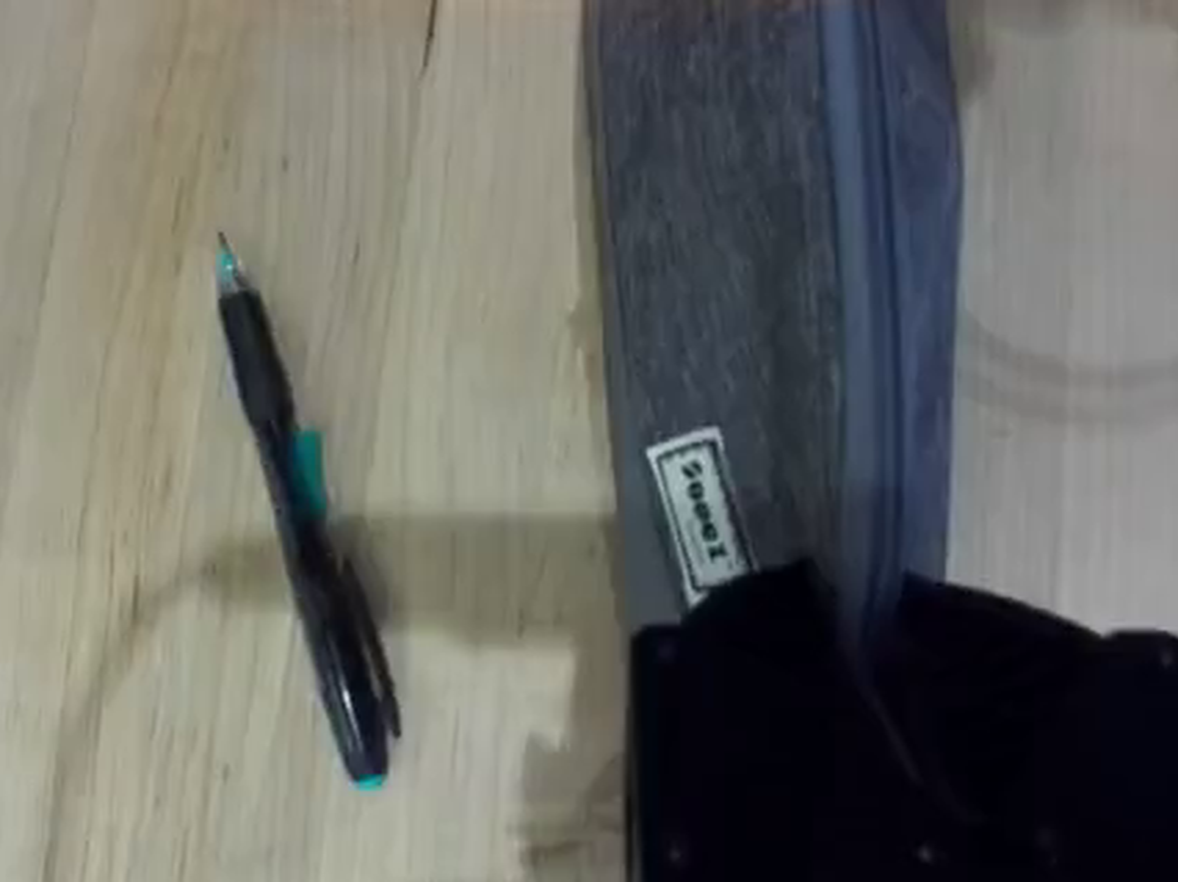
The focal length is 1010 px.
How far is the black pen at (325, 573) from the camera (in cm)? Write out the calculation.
Actual size ~ 13.7 cm
Endpoints: (244, 272), (381, 779)
Size in the image = sqrt((381 - 244)**2 + (779 - 272)**2) = 525 px
Depth = focal length * actual size / size in the image = 1010 * 13.7 / 525 = 26.4 cm
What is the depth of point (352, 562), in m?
0.260
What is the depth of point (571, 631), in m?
0.260
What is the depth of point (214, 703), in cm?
25.5
